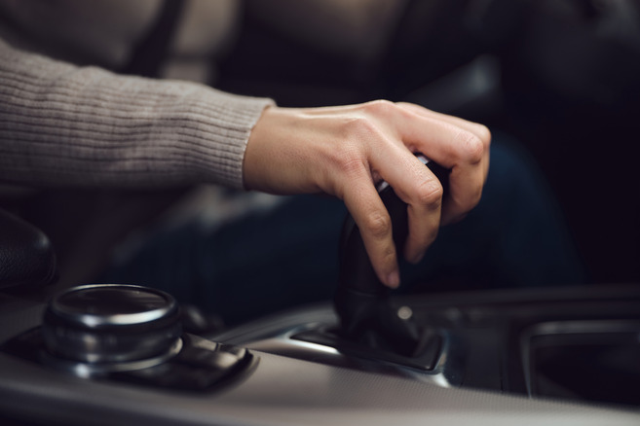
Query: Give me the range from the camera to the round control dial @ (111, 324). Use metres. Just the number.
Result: 0.364
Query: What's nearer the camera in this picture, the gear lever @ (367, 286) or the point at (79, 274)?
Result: gear lever @ (367, 286)
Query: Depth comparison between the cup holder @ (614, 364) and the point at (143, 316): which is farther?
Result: cup holder @ (614, 364)
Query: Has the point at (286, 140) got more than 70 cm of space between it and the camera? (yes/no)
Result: no
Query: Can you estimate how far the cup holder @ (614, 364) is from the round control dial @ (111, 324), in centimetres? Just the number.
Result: 32.0
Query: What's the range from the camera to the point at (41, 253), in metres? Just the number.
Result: 0.433
